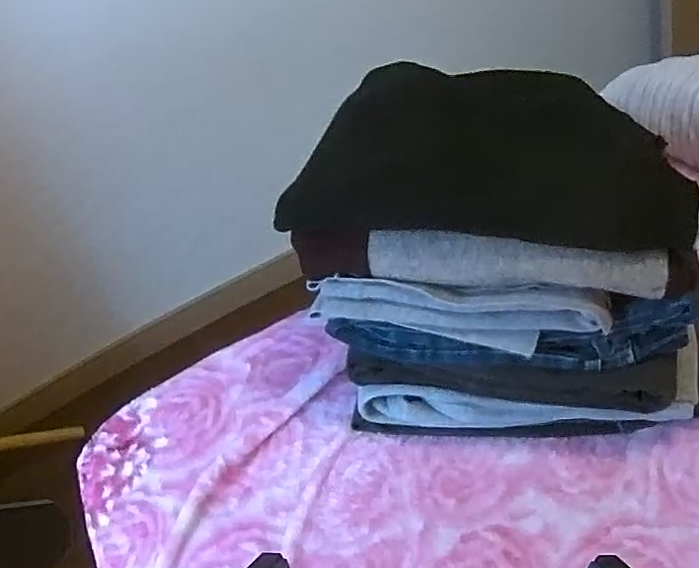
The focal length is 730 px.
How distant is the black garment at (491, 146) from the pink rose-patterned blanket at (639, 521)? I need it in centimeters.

30.0 cm.

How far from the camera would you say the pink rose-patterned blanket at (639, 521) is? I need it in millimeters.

508 mm.

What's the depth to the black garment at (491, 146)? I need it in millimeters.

529 mm.

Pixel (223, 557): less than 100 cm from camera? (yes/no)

Yes.

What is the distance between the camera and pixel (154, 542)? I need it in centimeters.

57.8 cm.

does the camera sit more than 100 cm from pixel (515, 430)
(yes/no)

No.

